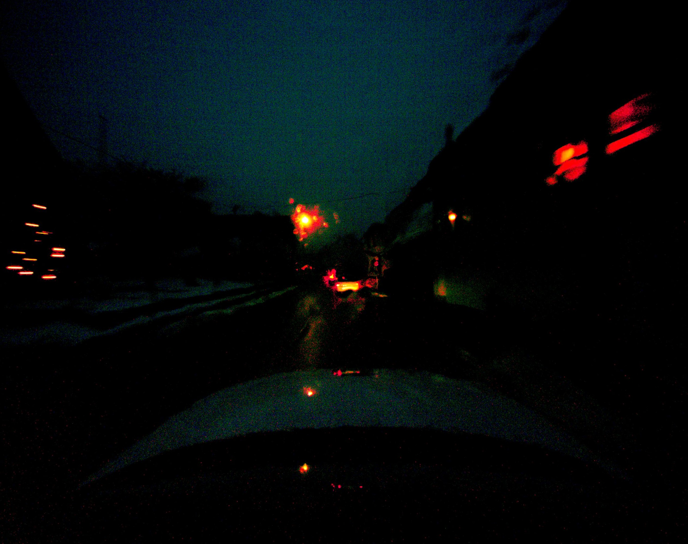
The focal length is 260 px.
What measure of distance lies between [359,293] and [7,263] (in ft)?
55.6

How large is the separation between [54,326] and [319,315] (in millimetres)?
6938

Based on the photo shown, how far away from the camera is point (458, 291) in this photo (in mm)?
12305

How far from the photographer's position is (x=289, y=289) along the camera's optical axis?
22.9 metres

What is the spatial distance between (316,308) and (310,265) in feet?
210

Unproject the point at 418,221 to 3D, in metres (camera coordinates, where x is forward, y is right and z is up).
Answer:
(20.91, 5.69, 3.95)

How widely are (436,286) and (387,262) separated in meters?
9.97

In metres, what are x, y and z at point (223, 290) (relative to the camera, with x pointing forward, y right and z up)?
(14.53, -7.11, -1.10)

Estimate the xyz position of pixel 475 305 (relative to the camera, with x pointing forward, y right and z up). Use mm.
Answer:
(10869, 5340, -1438)

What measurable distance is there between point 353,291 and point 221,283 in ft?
37.5

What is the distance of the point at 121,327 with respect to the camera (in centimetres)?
712

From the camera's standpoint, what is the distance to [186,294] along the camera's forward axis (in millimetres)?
12221

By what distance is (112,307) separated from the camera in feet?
24.3

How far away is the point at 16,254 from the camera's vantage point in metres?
9.78

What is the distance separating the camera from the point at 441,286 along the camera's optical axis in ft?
45.4

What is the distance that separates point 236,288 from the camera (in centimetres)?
1563

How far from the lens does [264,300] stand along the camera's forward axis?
14466 millimetres
